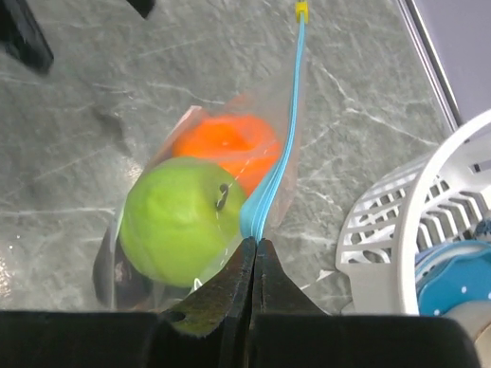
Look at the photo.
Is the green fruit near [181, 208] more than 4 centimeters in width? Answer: yes
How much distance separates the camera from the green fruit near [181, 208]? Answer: 20.1 centimeters
